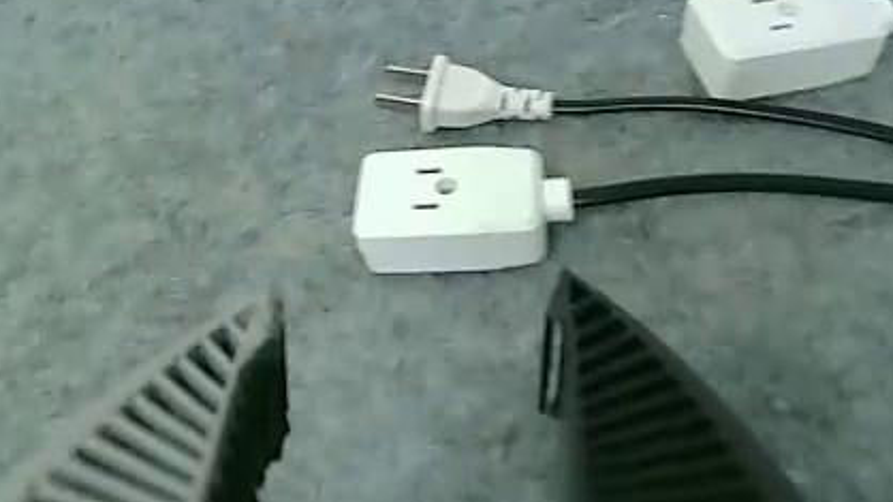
### How long is the boxy white socket, measured along its longest visible side? (in cm) Answer in a sentence.
That's around 5.9 cm.

### Which is at less depth: the boxy white socket or the plug? Answer in a sentence.
The boxy white socket is nearer.

### How wide does the boxy white socket measure? (in cm) Tell me briefly.
3.4 cm wide.

### From the plug near (x=447, y=88), how far is the boxy white socket near (x=447, y=210)? (in cm) Answer in a sentence.
The distance is about 5.5 cm.

